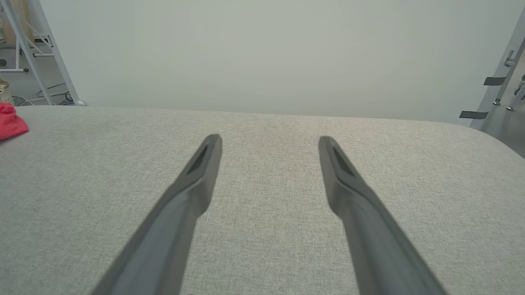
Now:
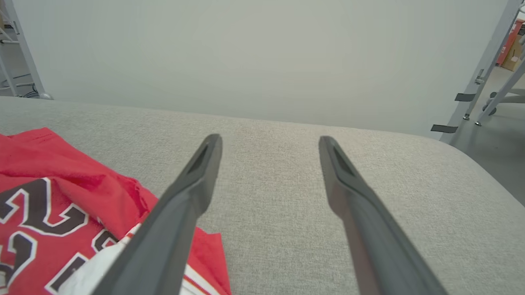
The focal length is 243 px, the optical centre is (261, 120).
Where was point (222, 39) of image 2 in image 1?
[242, 38]
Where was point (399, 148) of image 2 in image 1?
[428, 136]
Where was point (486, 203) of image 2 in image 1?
[522, 187]
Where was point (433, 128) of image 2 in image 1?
[462, 115]
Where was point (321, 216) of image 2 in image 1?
hidden
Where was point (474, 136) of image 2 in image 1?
[506, 121]
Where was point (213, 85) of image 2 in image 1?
[235, 84]
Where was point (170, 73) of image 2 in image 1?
[194, 74]
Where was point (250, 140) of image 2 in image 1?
[277, 135]
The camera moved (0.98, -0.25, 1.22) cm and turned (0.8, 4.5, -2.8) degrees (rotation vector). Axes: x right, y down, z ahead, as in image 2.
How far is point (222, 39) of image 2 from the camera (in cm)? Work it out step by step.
In image 1: (242, 38)
Lens distortion: small
With the camera's turn undone = (242, 38) rotated by (-0.8, -4.5, 2.8) degrees = (227, 40)
Shift in x = 227 - 222 = 5 px, too small to triangulate
Estimated depth ≈ 58.1 cm
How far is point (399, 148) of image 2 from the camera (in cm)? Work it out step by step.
In image 1: (428, 136)
Lens distortion: small
With the camera's turn undone = (428, 136) rotated by (-0.8, -4.5, 2.8) degrees = (400, 146)
Shift in y = 146 - 148 = -2 px, too small to triangulate
Estimated depth ≈ 39.7 cm
